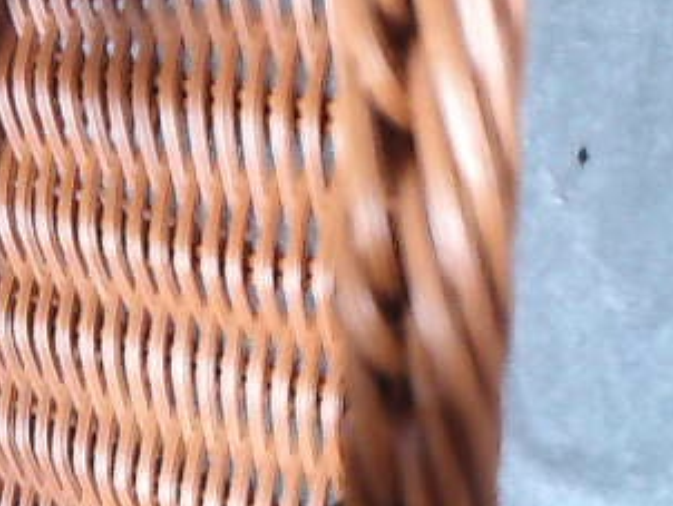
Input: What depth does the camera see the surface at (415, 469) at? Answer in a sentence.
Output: It's roughly 8.8 centimetres from the lens.
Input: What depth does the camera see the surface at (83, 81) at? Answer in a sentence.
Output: It's roughly 19.1 centimetres from the lens.
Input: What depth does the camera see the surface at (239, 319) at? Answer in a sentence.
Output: It's roughly 17.6 centimetres from the lens.
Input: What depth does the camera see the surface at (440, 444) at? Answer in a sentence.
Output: It's roughly 8.6 centimetres from the lens.
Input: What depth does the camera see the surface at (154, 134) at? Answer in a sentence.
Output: It's roughly 18.2 centimetres from the lens.
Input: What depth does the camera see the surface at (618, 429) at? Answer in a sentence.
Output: It's roughly 24.1 centimetres from the lens.
